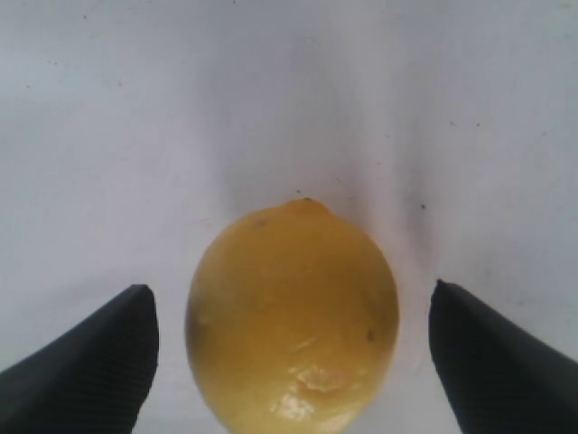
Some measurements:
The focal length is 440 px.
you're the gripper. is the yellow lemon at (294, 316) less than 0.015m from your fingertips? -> no
